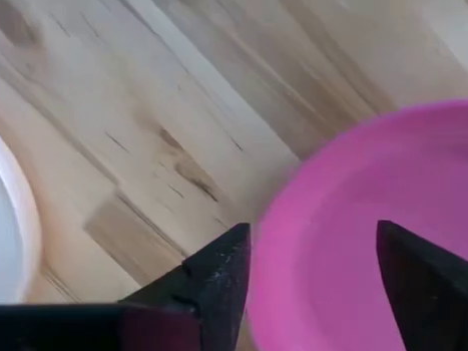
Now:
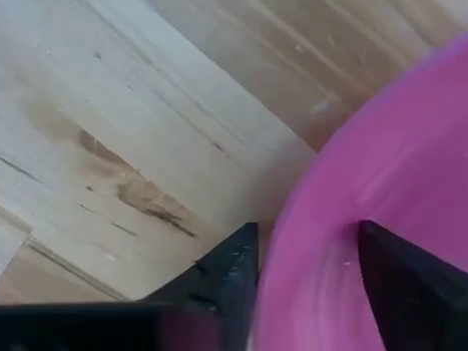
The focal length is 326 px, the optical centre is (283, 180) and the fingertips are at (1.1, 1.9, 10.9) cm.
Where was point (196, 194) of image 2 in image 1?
[223, 175]
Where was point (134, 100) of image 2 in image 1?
[196, 116]
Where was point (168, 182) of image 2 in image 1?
[208, 165]
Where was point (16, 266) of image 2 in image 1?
[104, 205]
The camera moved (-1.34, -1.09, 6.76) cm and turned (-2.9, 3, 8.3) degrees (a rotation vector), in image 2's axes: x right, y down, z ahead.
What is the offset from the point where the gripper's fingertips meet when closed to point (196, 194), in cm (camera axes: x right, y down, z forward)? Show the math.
In image 1: (223, 175)
Lens distortion: small
Without the rotation = (223, 175) rotated by (2.9, -3, -8.3) degrees = (204, 168)
Parallax in y = 168 - 194 = -26 px
Pixels from centre = 168 - 180 = -12 px
Depth = (focal length * move down - pixels from centre * move ahead) / parallax = (326 * (-1.09) - (-12) * 6.76) / (-26) = (-355.34 - (-81.12)) / (-26) = -274.22 / (-26) = 10.5 cm
Right of the camera = (x - centre x) * depth / focal length = (196 - 283) * 10.5 / 326 = -2.8 cm
Down from the camera = (y - centre y) * depth / focal length = (194 - 180) * 10.5 / 326 = 0.5 cm
Offset = (right, down, depth) - fingertips = (-2.8, 0.5, 10.5) - (1.1, 1.9, 10.9) = (-3.9, -1.4, -0.4) cm
Between the fingers? maybe
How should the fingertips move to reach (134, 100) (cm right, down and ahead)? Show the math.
In image 1: (196, 116)
Lens distortion: small
Without the rotation = (196, 116) rotated by (2.9, -3, -8.3) degrees = (167, 112)
Parallax in x = 167 - 134 = 33 px
Pixels from centre = 167 - 283 = -116 px
Depth = (focal length * move right - pixels from centre * move ahead) / parallax = (326 * (-1.34) - (-116) * 6.76) / 33 = (-436.84 - (-784.16)) / 33 = 347.32 / 33 = 10.5 cm
Right of the camera = (x - centre x) * depth / focal length = (134 - 283) * 10.5 / 326 = -4.8 cm
Down from the camera = (y - centre y) * depth / focal length = (100 - 180) * 10.5 / 326 = -2.6 cm
Offset = (right, down, depth) - fingertips = (-4.8, -2.6, 10.5) - (1.1, 1.9, 10.9) = (-5.9, -4.5, -0.4) cm
Between the fingers? no
